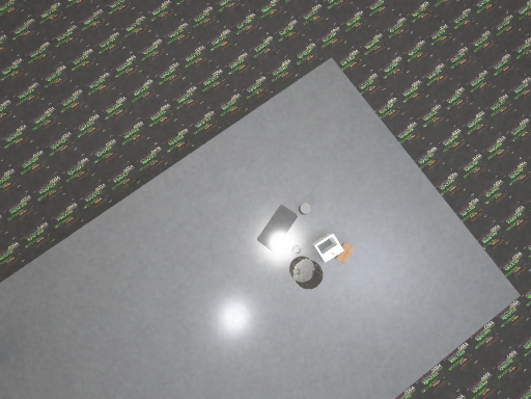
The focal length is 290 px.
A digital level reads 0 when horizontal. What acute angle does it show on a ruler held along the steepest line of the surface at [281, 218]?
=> ~0°
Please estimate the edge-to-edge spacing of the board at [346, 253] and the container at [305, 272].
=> ~7.8 centimetres
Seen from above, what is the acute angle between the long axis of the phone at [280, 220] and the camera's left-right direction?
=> ~55°
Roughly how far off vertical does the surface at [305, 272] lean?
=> ~89°
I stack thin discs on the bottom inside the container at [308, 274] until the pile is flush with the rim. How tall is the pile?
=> ~13.7 centimetres
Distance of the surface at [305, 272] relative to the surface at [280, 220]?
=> ~20.2 centimetres
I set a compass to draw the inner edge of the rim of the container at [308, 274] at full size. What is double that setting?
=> ~9.0 centimetres
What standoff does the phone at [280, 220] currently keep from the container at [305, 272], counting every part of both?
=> ~7.1 centimetres
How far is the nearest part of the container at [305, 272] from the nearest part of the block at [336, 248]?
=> ~2.7 centimetres
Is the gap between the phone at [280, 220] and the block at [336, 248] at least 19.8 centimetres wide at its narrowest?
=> No
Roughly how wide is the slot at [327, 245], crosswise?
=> ~3.3 centimetres
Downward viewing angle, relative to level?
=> ~83°
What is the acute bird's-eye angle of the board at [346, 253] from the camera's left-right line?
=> ~60°
